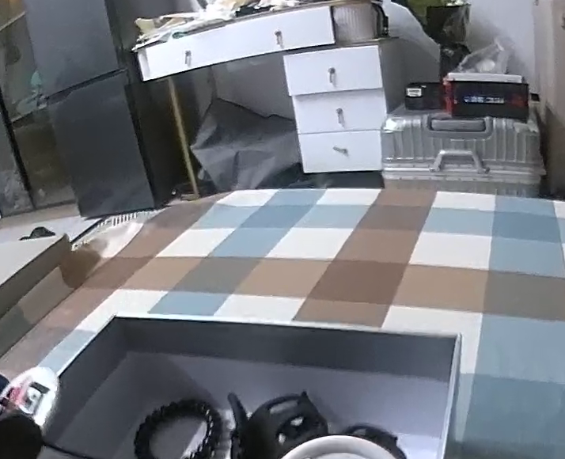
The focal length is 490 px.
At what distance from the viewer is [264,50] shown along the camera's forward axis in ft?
5.456

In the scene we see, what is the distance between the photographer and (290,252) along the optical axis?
433 mm

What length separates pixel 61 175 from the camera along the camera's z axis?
7.918 feet

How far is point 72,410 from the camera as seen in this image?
0.708 ft

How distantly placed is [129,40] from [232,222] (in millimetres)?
1726

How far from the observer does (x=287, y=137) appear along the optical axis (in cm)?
196.8

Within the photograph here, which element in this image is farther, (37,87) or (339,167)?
(37,87)

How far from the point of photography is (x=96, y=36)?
6.061ft

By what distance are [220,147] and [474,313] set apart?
5.930 feet

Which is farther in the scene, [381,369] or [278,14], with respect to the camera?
[278,14]

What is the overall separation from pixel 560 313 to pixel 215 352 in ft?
0.734

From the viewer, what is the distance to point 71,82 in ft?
6.509

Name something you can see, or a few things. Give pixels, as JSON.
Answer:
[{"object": "black coil hair tie", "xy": [176, 437]}]

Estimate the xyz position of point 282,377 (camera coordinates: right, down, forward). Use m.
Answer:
(0.000, 0.071, 0.227)

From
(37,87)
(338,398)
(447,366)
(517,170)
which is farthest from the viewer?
(37,87)

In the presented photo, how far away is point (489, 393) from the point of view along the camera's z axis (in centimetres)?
23.1

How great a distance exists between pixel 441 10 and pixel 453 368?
1.732 meters

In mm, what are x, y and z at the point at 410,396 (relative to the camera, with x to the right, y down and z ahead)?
(57, 73, 203)
